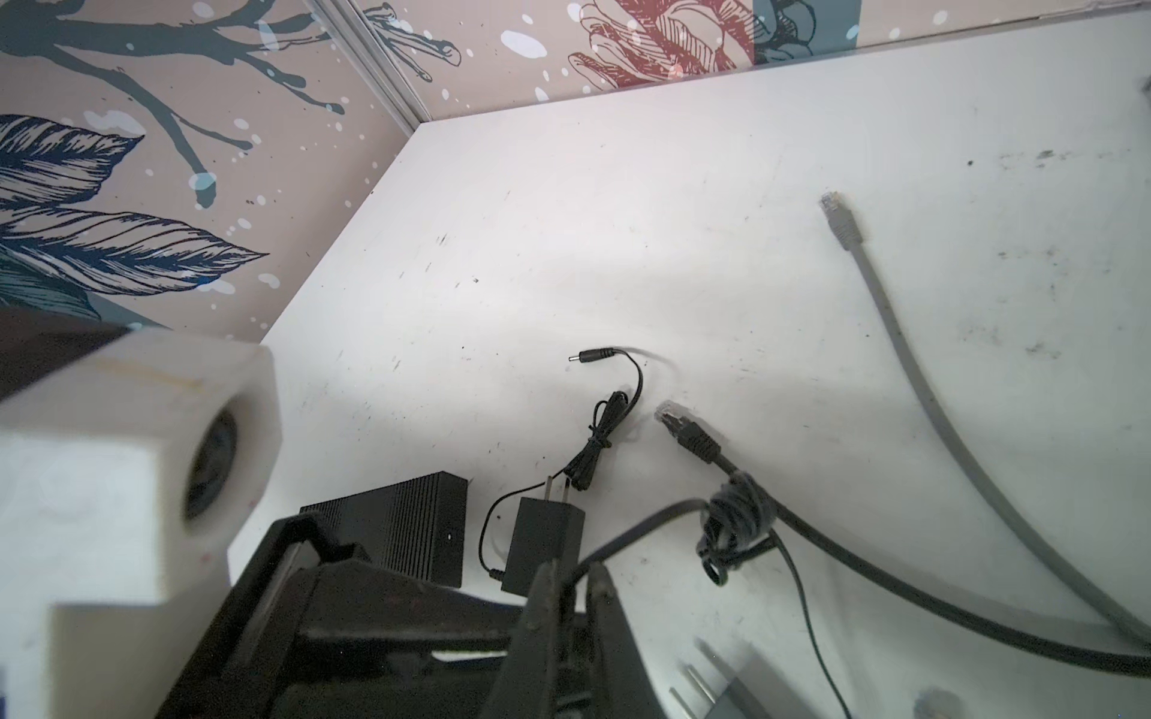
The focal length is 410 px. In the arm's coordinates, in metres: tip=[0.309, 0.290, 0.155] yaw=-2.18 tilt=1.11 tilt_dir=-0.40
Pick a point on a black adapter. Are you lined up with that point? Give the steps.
Black adapter: pixel (549, 522)
Going straight down, the gripper lands at: (681, 615)
Offset right in the image ≈ -0.063 m
Offset up in the image ≈ 0.044 m
Image right, in the arm's axes = (cos(yaw), sin(yaw)) = (cos(-2.18), sin(-2.18)) = (-0.572, -0.820)
Image up, in the arm's axes = (-sin(yaw), cos(yaw)) = (0.820, -0.572)
Move = offset right × image right + offset up × image up = -0.063 × (-0.572, -0.820) + 0.044 × (0.820, -0.572) = (0.072, 0.026) m
New position = tip + move = (0.309, 0.290) + (0.072, 0.026) = (0.381, 0.316) m
Distance to move = √(0.072² + 0.026²) = 0.077 m
Lined up (within 0.02 m)? 0.077 ≥ 0.02, so no
